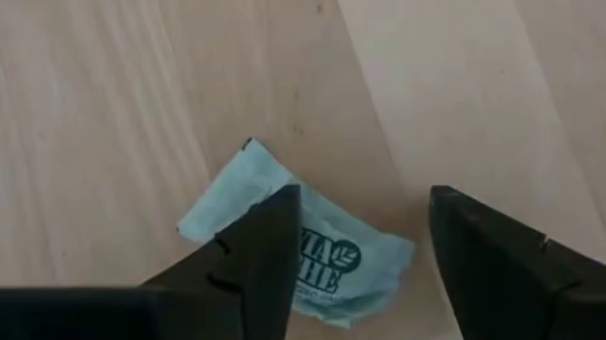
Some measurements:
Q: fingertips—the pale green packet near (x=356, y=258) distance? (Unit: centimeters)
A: 1.4 cm
